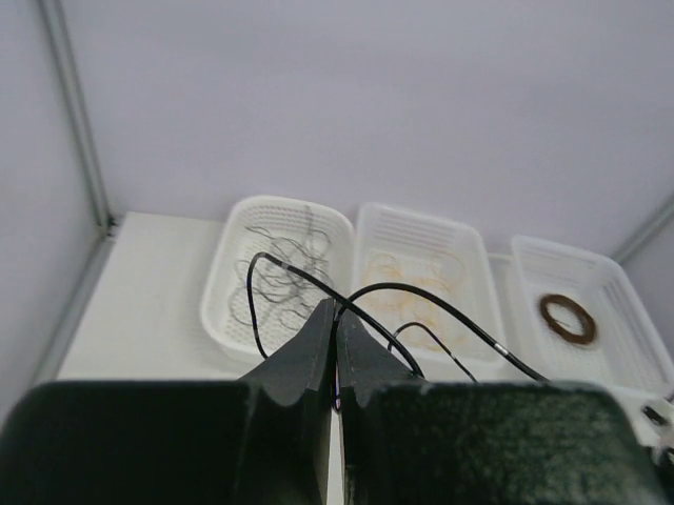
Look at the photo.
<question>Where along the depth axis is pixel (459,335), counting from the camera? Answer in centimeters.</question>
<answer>78.8 cm</answer>
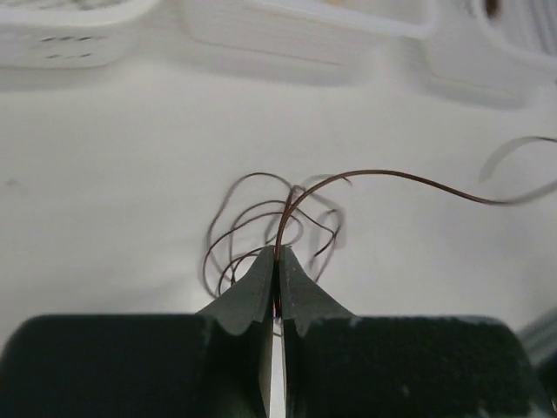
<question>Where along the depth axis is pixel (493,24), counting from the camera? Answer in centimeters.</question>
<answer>55.7 cm</answer>
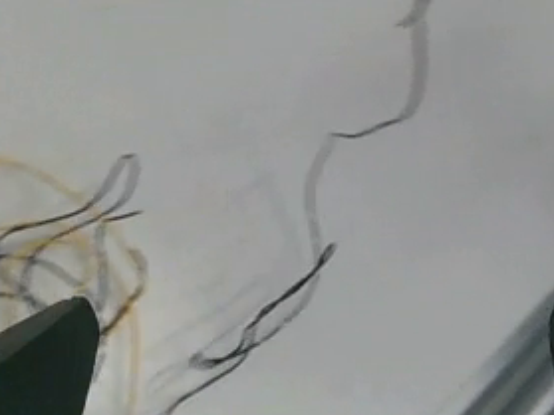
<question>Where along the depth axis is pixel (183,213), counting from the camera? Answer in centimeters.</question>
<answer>37.5 cm</answer>
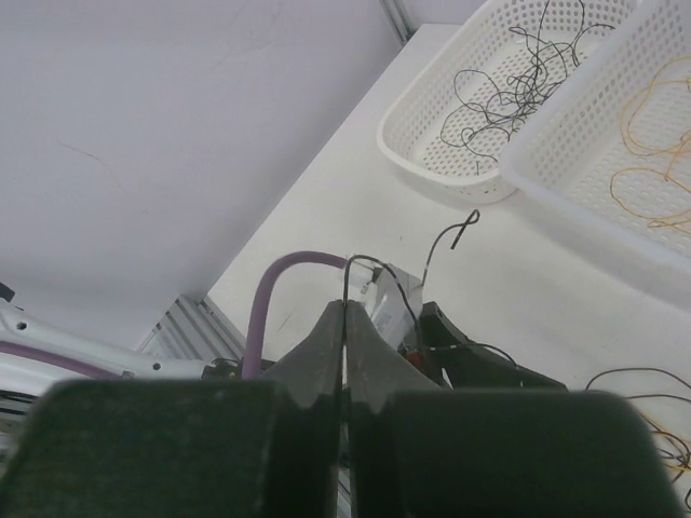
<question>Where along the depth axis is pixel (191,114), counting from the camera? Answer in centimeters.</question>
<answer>71.2 cm</answer>
